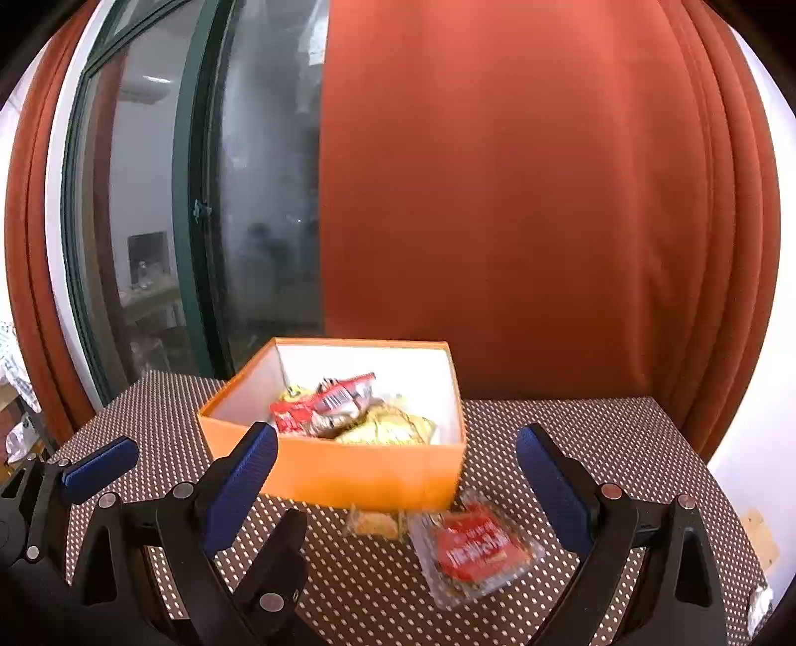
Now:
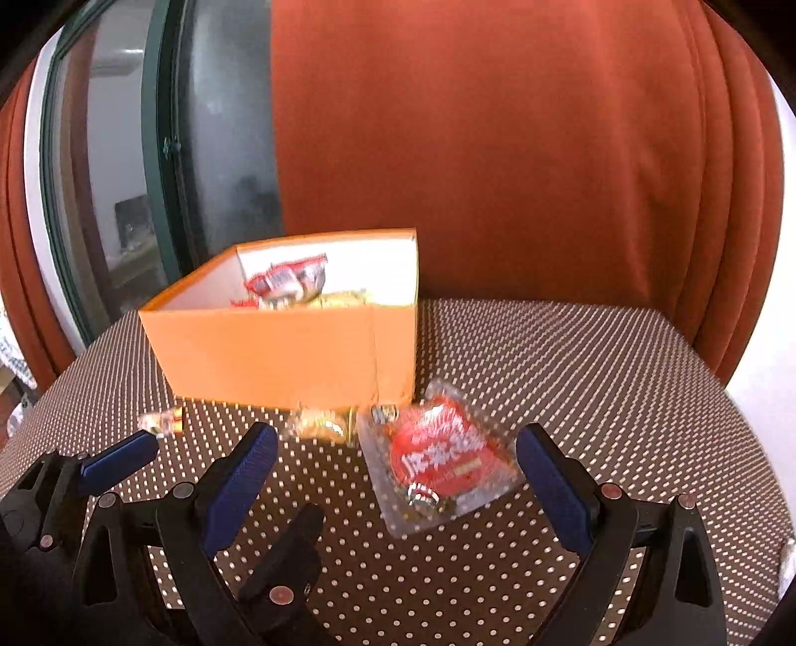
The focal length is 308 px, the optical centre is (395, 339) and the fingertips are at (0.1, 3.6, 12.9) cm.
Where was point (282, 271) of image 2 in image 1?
[338, 391]
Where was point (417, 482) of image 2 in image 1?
[458, 569]
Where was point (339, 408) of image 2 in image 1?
[389, 511]
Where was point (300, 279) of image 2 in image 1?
[355, 398]
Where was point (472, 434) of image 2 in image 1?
[501, 534]
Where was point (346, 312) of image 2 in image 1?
[406, 450]
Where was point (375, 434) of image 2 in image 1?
[425, 535]
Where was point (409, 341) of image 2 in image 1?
[456, 469]
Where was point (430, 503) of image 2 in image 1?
[467, 584]
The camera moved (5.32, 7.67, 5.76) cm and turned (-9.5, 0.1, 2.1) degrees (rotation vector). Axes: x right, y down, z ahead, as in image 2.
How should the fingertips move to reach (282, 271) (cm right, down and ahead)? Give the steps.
Same point in image 1: (338, 391)
Lens distortion: too large to triangulate
Depth by eye ≈ 30.5 cm
Right of the camera ≈ -11.9 cm
Down from the camera ≈ -7.2 cm
From the fingertips = (right, down, depth) - fingertips = (-11.9, -7.2, 30.5) - (0.1, 3.6, 12.9) = (-12.0, -10.8, 17.6) cm
Between the fingers? no
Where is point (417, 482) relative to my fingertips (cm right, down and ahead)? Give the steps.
Same point in image 1: (458, 569)
Lens distortion: too large to triangulate
Depth by eye ≈ 21.7 cm
Right of the camera ≈ 1.7 cm
Down from the camera ≈ 10.9 cm
From the fingertips = (right, down, depth) - fingertips = (1.7, 10.9, 21.7) - (0.1, 3.6, 12.9) = (1.6, 7.3, 8.8) cm
Between the fingers? no
